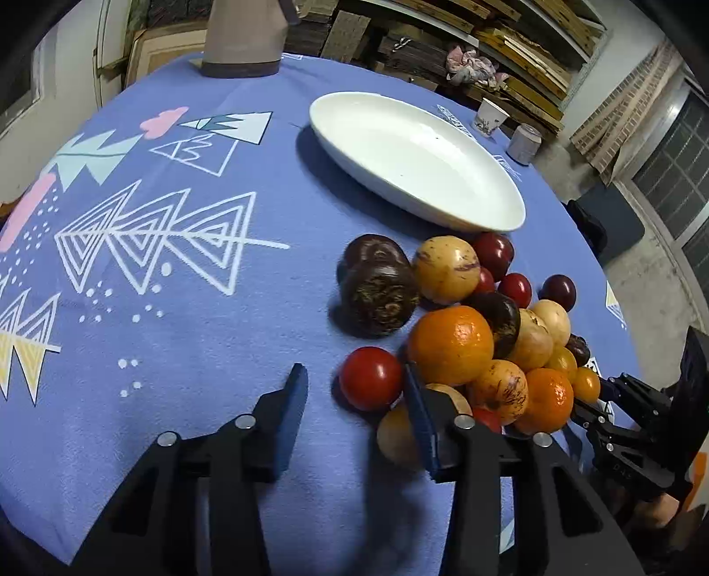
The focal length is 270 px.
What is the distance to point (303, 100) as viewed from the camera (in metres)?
0.302

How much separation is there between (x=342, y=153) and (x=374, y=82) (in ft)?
1.578

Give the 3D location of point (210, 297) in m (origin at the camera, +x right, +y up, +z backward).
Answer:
(-0.079, 0.002, -0.134)

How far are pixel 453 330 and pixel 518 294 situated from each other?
105 millimetres

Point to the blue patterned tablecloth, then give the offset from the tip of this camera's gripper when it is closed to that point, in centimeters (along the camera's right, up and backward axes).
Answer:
(186,310), offset (-9.0, 3.0, 0.5)

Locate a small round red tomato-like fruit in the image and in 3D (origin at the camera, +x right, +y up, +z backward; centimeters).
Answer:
(371, 383), at (0.7, -3.5, -11.4)

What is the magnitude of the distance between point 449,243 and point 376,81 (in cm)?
57.0

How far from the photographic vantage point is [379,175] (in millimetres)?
176

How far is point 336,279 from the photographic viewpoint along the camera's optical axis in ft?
0.545

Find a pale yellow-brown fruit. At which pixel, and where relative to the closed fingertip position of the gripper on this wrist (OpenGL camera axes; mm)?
[399, 432], offset (18, -20, 27)

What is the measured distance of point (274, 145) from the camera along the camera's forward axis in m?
0.222

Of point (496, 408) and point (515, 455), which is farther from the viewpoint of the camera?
point (496, 408)

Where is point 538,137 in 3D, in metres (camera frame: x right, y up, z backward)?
(0.405, 0.366, -0.421)

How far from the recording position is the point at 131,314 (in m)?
0.112

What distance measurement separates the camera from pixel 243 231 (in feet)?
0.532

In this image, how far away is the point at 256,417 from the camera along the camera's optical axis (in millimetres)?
80

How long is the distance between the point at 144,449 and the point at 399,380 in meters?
0.126

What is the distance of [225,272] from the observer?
0.144 meters

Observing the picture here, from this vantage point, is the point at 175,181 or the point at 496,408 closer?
the point at 496,408

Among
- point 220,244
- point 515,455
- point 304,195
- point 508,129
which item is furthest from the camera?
point 508,129
